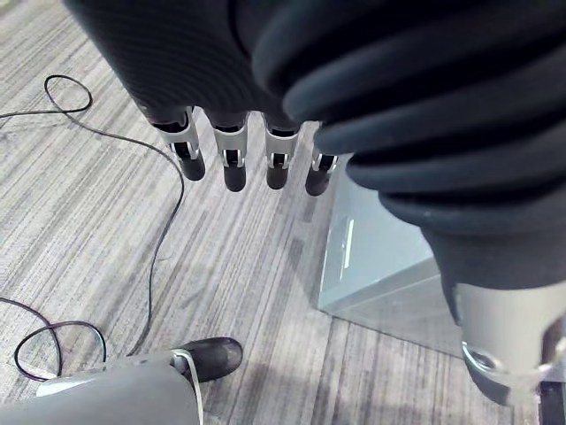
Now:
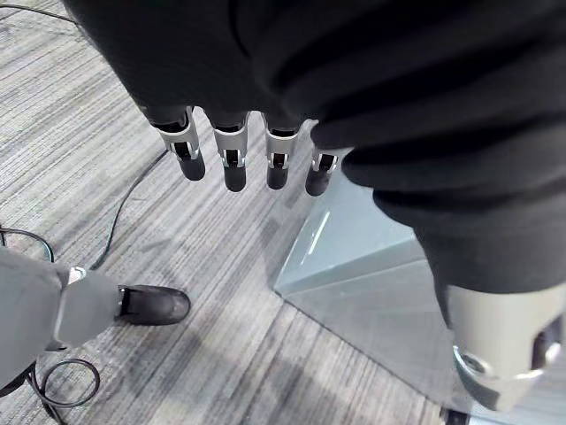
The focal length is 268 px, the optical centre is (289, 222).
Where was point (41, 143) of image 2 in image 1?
[64, 234]
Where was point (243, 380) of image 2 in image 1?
[316, 410]
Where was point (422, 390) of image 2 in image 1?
hidden
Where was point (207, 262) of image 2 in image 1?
[246, 300]
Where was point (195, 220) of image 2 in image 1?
[223, 262]
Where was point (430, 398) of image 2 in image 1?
hidden
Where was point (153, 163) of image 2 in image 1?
[169, 220]
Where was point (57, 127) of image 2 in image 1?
[74, 213]
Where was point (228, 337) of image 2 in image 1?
[288, 370]
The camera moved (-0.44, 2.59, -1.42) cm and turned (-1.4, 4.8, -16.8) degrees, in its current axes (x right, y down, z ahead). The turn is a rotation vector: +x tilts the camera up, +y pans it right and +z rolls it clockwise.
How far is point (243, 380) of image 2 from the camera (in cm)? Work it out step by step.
In image 1: (316, 410)
Lens distortion: small
With the camera's turn undone = (316, 410) rotated by (1.4, -4.8, 16.8) degrees = (240, 398)
Shift in y = 398 − 380 = 18 px
Pixels from centre = 398 − 222 = 176 px
Depth = (focal length × move down − pixels from centre × move ahead) ÷ shift = (268 × 2.59 − 176 × (-1.42)) ÷ 18 = (694.12 − (-249.92)) ÷ 18 = 944.04 ÷ 18 = 52.4 cm
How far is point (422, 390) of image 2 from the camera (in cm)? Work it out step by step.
In image 1: hidden, so can't triangulate
Depth ≈ 62.8 cm
